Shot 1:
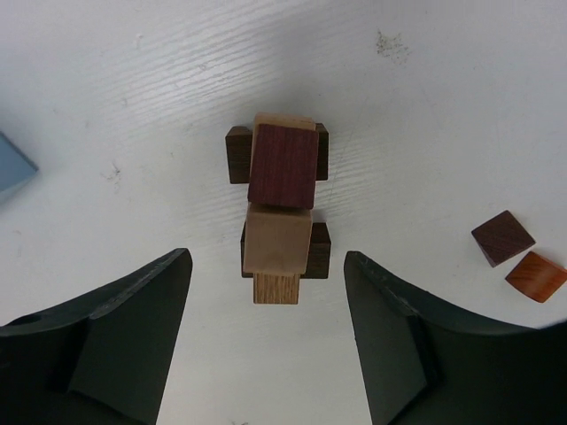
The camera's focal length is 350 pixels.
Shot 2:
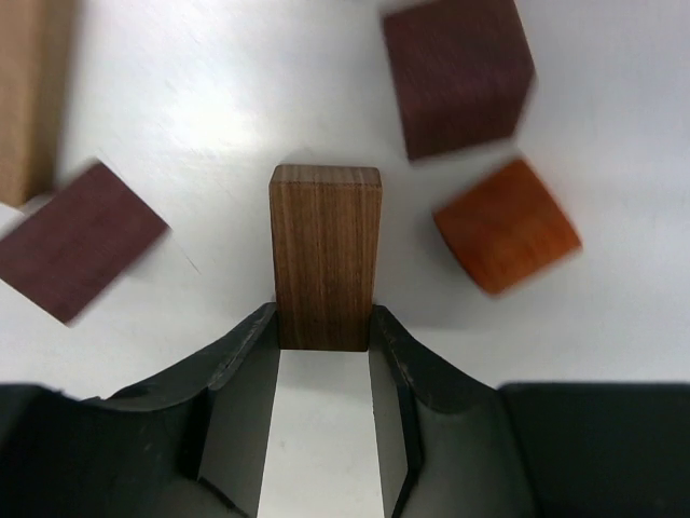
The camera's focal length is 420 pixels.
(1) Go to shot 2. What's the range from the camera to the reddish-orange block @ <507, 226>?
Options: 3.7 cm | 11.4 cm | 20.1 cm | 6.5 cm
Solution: 11.4 cm
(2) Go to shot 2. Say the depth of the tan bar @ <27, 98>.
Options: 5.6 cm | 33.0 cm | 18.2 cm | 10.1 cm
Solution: 10.1 cm
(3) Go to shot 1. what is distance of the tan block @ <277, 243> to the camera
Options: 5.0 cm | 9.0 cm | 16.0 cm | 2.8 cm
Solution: 16.0 cm
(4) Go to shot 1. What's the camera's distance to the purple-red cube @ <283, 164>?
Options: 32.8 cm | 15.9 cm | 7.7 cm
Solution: 15.9 cm
